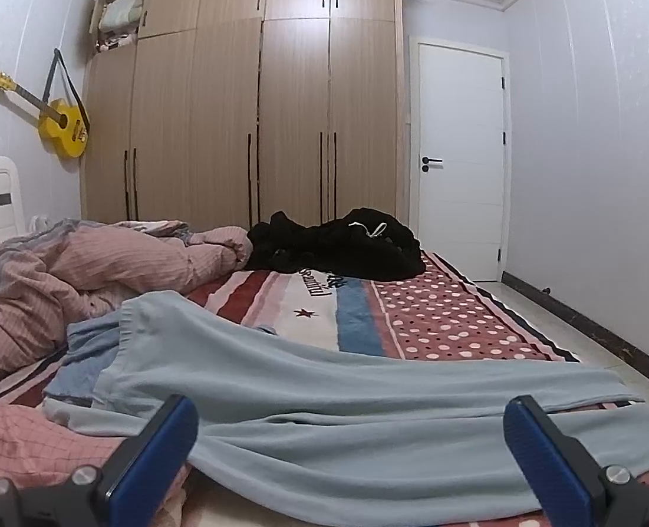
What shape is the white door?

A tall, upright rectangle.

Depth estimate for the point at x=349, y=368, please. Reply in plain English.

From the lens, the point at x=349, y=368 is about 51.8 centimetres away.

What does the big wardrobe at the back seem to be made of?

It seems to be made of light wood or a wood-effect board.

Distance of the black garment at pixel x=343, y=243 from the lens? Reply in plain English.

The black garment at pixel x=343, y=243 lies at roughly 109.9 centimetres from the camera.

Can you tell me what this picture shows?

A bedroom with light blue pants, a black garment and a crumpled pink cover on a patterned bed, with a wardrobe, a white door and a yellow guitar-like instrument on the wall behind.

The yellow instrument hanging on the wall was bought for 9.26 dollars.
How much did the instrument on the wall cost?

9.26 dollars

